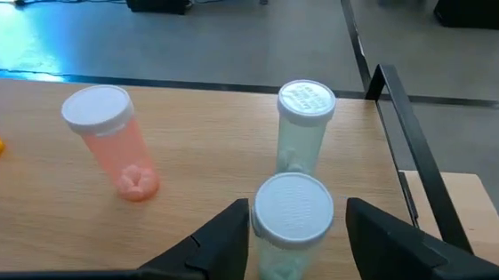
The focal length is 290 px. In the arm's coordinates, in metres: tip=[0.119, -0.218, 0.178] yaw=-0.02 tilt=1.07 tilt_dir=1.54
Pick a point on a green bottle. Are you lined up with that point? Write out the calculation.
Green bottle: at (287, 233)
Going straight down, the gripper lands at: (303, 208)
Error right in the picture ≈ -0.008 m
Error up in the picture ≈ -0.017 m
Picture right, in the arm's axes = (cos(yaw), sin(yaw)) = (cos(-0.02), sin(-0.02)) = (1.000, -0.020)
Picture up, in the arm's axes = (-sin(yaw), cos(yaw)) = (0.020, 1.000)
Move = error right × picture right + error up × picture up = -0.008 × (1.000, -0.020) + (-0.017) × (0.020, 1.000) = (-0.008, -0.017) m
New position = tip + move = (0.119, -0.218) + (-0.008, -0.017) = (0.111, -0.235) m
Distance to move = √((-0.008)² + (-0.017)²) = 0.019 m
Lined up (within 0.02 m)? 0.019 < 0.02, so yes
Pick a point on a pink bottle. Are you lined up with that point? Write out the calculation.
Pink bottle: at (109, 141)
Going straight down, the gripper lands at: (303, 208)
Error right in the picture ≈ -0.082 m
Error up in the picture ≈ 0.027 m
Picture right, in the arm's axes = (cos(yaw), sin(yaw)) = (cos(-0.02), sin(-0.02)) = (1.000, -0.020)
Picture up, in the arm's axes = (-sin(yaw), cos(yaw)) = (0.020, 1.000)
Move = error right × picture right + error up × picture up = -0.082 × (1.000, -0.020) + 0.027 × (0.020, 1.000) = (-0.081, 0.029) m
New position = tip + move = (0.119, -0.218) + (-0.081, 0.029) = (0.038, -0.189) m
Distance to move = √((-0.081)² + 0.029²) = 0.086 m
Lined up (within 0.02 m)? 0.086 ≥ 0.02, so no
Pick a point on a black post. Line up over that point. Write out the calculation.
Black post: at (423, 155)
Going straight down, the gripper lands at: (303, 208)
Error right in the picture ≈ 0.068 m
Error up in the picture ≈ 0.044 m
Picture right, in the arm's axes = (cos(yaw), sin(yaw)) = (cos(-0.02), sin(-0.02)) = (1.000, -0.020)
Picture up, in the arm's axes = (-sin(yaw), cos(yaw)) = (0.020, 1.000)
Move = error right × picture right + error up × picture up = 0.068 × (1.000, -0.020) + 0.044 × (0.020, 1.000) = (0.069, 0.043) m
New position = tip + move = (0.119, -0.218) + (0.069, 0.043) = (0.188, -0.175) m
Distance to move = √(0.069² + 0.043²) = 0.081 m
Lined up to begin with (within 0.02 m)? 0.081 ≥ 0.02, so no
